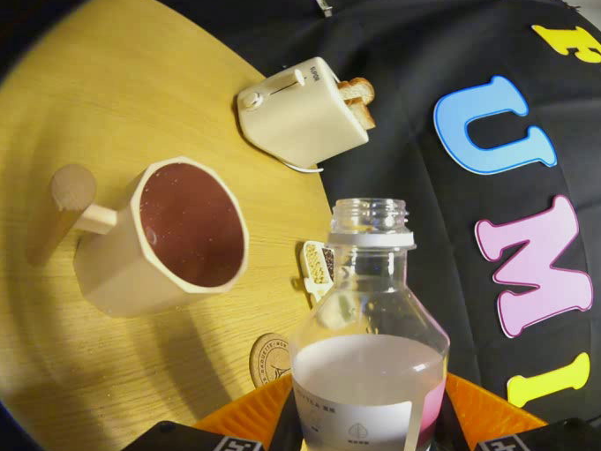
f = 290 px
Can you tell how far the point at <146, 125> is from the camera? roughly 24.3 centimeters
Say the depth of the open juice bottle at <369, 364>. roughly 8.1 centimeters
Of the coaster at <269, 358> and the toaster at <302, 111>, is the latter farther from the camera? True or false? true
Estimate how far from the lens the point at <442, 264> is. roughly 60.3 centimeters
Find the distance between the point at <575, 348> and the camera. roughly 42.6 centimeters
